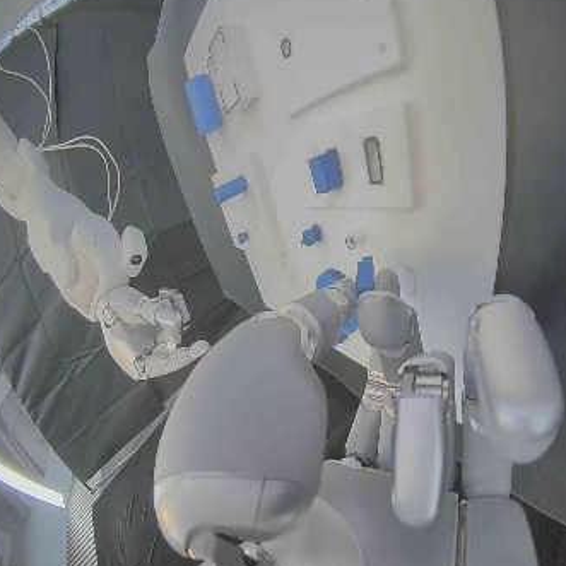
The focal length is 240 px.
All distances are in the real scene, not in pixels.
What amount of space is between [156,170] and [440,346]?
4.753 feet

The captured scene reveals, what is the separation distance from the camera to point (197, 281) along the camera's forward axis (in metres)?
1.276

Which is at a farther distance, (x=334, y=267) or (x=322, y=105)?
(x=334, y=267)

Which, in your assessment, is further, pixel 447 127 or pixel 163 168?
pixel 163 168

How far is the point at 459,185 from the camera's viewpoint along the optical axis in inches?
3.96

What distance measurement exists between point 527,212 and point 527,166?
0.020m

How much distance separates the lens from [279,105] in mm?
191

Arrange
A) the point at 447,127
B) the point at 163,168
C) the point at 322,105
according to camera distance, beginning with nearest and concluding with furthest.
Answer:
the point at 447,127 → the point at 322,105 → the point at 163,168

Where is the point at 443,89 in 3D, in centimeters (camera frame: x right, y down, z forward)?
(7.5, -8.4, 8.8)

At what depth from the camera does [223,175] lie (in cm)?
34.7

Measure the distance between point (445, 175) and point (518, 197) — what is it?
0.042 meters

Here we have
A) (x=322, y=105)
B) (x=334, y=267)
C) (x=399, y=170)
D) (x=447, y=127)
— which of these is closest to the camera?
(x=447, y=127)

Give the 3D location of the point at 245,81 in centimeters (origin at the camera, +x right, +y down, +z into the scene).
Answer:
(-4.3, -15.7, 20.4)

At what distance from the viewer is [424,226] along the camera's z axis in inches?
5.11

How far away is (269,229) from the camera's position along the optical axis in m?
0.292

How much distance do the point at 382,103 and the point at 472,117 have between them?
5.3cm

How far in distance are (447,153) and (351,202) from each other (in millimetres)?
76

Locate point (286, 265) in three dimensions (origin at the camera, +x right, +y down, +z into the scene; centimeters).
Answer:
(0.4, -1.8, 30.2)

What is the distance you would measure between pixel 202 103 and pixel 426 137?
0.277 metres

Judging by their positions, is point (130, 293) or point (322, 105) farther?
point (130, 293)

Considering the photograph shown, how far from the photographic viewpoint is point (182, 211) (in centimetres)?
127.5

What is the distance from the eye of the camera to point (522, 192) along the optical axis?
0.239ft

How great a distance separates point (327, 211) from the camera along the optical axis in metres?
0.202
